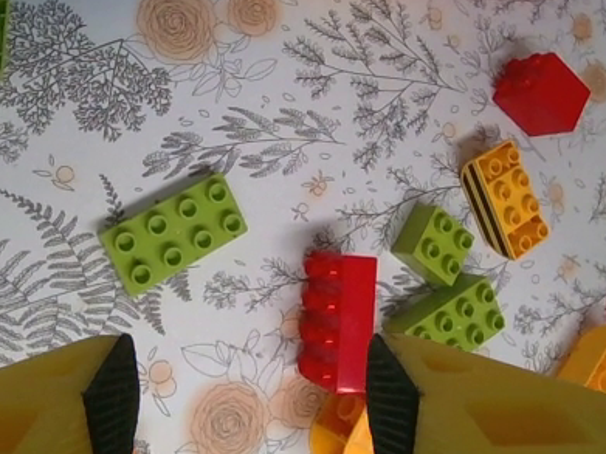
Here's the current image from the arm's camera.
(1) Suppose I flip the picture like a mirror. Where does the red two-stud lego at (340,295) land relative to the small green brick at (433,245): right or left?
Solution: right
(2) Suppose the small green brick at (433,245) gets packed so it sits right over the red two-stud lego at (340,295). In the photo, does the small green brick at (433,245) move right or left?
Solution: left
